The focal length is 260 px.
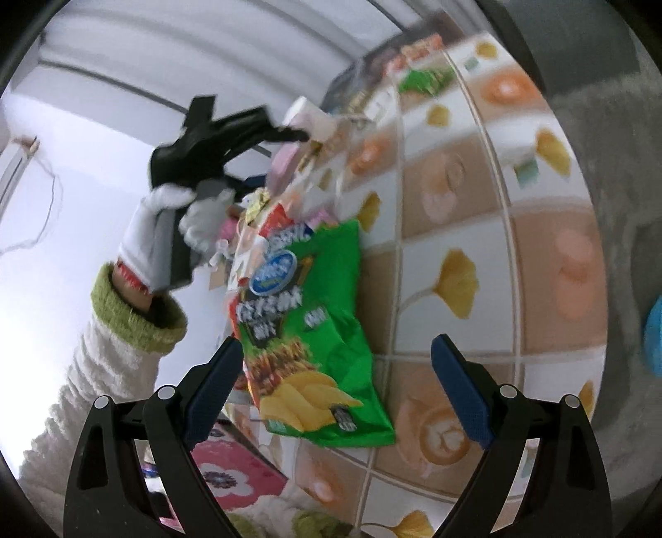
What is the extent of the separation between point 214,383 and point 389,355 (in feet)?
0.43

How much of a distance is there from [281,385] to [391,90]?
1.301 ft

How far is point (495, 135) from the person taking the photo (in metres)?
0.16

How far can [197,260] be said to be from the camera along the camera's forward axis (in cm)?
20.2

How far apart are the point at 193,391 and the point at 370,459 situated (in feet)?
0.48

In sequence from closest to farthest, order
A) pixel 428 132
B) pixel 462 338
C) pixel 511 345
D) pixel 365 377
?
1. pixel 511 345
2. pixel 462 338
3. pixel 365 377
4. pixel 428 132

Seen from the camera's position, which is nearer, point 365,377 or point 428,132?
point 365,377

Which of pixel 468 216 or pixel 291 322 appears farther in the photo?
pixel 291 322

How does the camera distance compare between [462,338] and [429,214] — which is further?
[429,214]

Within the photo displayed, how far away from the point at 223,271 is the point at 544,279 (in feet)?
4.54

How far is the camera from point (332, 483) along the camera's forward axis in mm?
165

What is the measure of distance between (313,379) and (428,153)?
0.725 feet

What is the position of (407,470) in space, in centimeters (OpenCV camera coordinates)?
(4.7, 13.0, 12.8)

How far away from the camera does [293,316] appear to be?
198mm

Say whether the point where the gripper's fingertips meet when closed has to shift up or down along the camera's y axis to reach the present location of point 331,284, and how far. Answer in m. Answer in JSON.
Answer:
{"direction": "up", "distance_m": 0.028}

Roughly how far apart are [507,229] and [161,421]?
0.638ft

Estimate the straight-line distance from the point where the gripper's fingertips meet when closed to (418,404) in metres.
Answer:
0.07

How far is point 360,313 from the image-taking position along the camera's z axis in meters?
0.22

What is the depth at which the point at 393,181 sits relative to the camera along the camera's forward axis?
24.1 cm

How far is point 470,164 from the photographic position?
0.565 ft

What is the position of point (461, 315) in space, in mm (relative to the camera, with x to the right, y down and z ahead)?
(78, 26, 146)

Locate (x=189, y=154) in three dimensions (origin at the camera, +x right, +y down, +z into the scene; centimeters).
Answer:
(-12.4, -10.1, 17.2)

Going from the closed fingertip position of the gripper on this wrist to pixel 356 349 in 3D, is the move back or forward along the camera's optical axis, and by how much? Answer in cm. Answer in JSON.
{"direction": "forward", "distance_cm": 4.9}

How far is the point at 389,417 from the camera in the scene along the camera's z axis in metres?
0.16

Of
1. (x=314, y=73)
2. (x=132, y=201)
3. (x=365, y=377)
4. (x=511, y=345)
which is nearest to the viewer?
(x=511, y=345)

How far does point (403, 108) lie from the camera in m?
0.27

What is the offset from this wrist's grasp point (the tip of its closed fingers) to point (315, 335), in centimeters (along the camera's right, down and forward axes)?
(-1.7, 0.8, 5.4)
